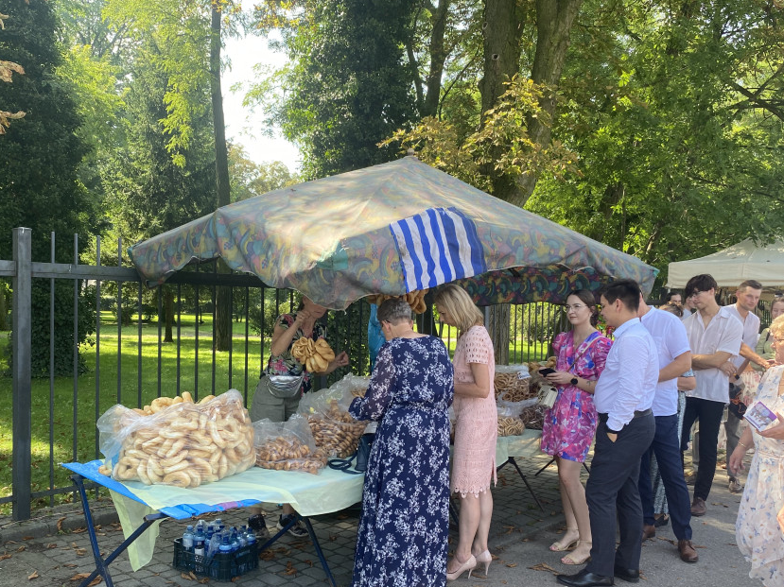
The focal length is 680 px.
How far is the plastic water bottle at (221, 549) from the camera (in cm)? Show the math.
Edges: (224, 536), (224, 580)
Physical size ≈ 28.9 cm
Size in pixels = 580 − 536 = 44 px
Distance = focal length × physical size / size in pixels = 680 × 28.9 / 44 = 446.6 cm
